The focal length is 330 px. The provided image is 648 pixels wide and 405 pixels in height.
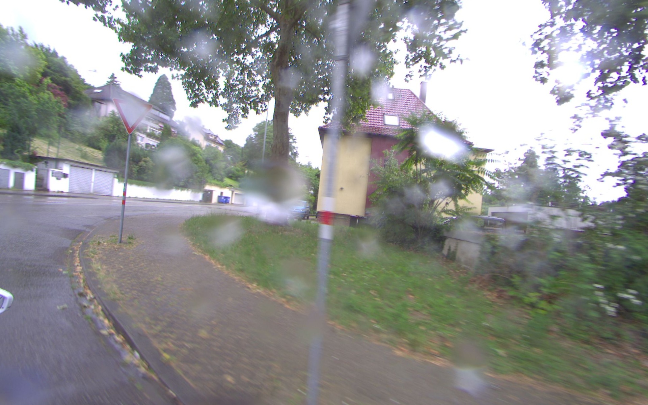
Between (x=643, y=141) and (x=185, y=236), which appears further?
(x=185, y=236)

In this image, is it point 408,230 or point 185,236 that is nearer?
point 185,236

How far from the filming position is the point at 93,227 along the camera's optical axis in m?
9.89

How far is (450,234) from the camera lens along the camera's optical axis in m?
9.94

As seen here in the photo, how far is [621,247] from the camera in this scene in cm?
423

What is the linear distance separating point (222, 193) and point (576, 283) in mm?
61999

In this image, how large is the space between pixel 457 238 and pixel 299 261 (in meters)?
4.76

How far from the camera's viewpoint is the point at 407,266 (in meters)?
7.64

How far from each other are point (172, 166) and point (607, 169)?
42.1 m

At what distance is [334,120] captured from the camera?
241cm

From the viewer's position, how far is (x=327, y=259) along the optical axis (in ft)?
24.7

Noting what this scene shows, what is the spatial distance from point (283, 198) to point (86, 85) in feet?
20.1

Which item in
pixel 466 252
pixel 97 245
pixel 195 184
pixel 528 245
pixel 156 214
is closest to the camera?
pixel 528 245

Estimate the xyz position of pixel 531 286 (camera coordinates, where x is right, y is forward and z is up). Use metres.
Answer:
(3.34, 5.41, -1.17)

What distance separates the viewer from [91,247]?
7.00 metres

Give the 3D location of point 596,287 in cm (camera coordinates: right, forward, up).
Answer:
(335, 411, -90)

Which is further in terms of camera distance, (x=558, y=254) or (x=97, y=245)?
(x=97, y=245)

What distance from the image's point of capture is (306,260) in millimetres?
7677

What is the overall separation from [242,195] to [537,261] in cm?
7018

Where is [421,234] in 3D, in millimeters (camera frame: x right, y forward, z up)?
(3562, 12319, -830)

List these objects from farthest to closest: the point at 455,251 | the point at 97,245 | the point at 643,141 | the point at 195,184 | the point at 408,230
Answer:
the point at 195,184, the point at 408,230, the point at 455,251, the point at 97,245, the point at 643,141

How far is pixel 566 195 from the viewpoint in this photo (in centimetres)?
491

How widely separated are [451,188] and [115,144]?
32493mm
